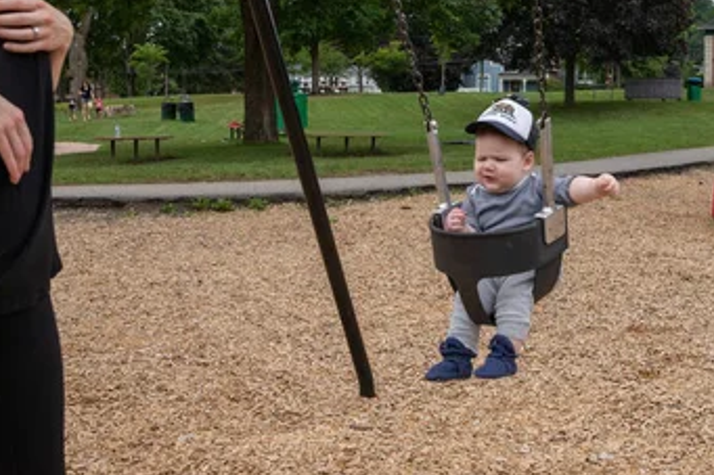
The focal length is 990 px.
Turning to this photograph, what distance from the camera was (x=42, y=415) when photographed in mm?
1858

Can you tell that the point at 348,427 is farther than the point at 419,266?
No

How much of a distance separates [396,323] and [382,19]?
10705 mm

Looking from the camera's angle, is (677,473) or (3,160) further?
(677,473)

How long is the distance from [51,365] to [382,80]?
55.6 meters

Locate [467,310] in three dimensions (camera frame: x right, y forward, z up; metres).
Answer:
(0.33, 2.97, -0.22)

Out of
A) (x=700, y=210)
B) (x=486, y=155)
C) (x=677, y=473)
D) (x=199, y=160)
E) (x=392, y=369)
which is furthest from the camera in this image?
(x=199, y=160)

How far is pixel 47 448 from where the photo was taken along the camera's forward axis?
74.3 inches

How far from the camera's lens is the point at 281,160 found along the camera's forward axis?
15.8m

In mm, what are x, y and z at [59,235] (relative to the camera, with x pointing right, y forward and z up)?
(-2981, 10161, 30)

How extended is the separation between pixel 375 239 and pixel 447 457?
5.36 meters

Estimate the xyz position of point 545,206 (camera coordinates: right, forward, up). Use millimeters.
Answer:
(550, 2849, 91)

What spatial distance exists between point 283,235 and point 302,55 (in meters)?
42.5

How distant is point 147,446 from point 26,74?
2959 mm

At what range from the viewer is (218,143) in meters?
20.5

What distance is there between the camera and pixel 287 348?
5.92 metres

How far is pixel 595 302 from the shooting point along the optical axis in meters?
6.75

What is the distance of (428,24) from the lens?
17412mm

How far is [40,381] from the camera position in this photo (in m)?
1.83

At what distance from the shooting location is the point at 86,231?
1017 centimetres

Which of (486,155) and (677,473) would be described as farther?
(677,473)

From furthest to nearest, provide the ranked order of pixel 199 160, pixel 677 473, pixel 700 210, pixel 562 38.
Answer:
pixel 562 38, pixel 199 160, pixel 700 210, pixel 677 473

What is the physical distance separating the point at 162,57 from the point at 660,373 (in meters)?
42.4
